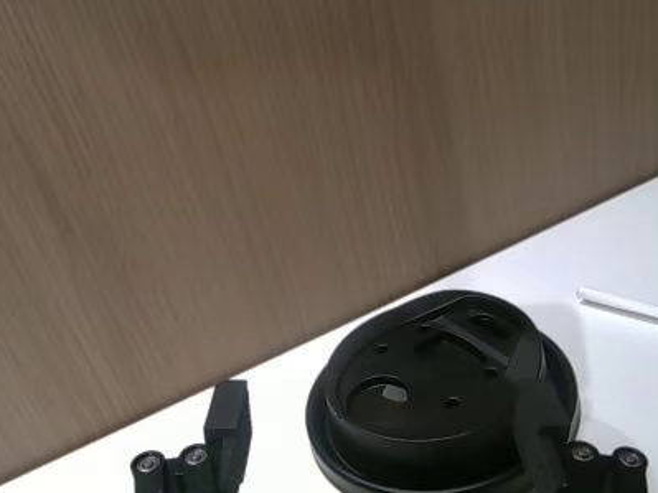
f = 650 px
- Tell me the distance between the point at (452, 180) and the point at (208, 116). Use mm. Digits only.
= 159
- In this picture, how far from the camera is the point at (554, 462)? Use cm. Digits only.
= 13.5
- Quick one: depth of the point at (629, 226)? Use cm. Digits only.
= 44.3
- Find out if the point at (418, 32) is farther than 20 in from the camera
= nope
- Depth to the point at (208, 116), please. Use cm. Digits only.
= 34.0
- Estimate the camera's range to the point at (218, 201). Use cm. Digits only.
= 35.9
